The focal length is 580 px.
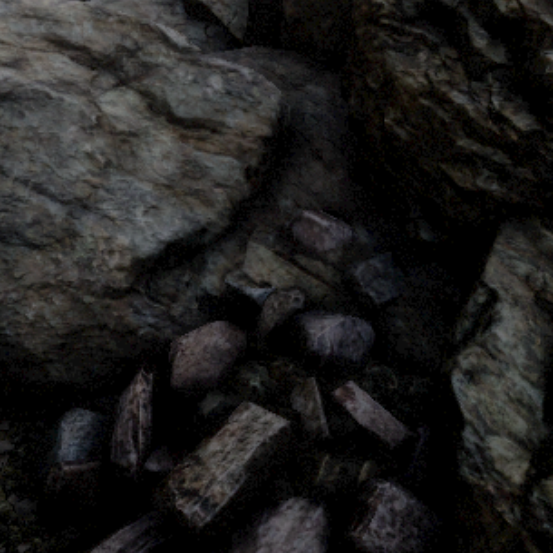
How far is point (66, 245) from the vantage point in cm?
557

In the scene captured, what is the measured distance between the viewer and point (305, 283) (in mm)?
5664

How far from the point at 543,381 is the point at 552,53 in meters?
2.55

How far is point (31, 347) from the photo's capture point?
542cm

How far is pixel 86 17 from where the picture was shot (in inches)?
242

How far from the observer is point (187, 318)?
5.59 meters

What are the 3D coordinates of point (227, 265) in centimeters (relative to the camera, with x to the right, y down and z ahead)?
(-44, -8, 584)

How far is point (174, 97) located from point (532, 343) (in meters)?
4.32

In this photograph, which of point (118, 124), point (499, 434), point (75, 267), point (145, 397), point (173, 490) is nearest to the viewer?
point (499, 434)

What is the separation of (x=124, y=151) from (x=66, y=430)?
2637 mm

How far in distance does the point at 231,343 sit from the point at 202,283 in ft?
2.52

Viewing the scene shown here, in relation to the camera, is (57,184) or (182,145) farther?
(182,145)

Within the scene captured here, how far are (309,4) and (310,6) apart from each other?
0.04 metres

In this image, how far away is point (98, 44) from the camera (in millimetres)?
6128

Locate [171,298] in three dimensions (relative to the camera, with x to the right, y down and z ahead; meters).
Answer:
(-0.95, 0.23, 5.70)

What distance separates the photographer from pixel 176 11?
34.4 ft

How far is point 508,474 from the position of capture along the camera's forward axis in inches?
117

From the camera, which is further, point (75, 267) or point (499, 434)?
point (75, 267)

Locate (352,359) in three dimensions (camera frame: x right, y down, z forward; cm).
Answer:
(68, 75, 501)

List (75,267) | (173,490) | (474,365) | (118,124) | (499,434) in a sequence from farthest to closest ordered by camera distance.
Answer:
(118,124), (75,267), (173,490), (474,365), (499,434)

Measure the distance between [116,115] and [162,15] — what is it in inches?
202

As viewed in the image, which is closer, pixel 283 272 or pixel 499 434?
pixel 499 434

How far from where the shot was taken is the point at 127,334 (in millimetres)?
5476
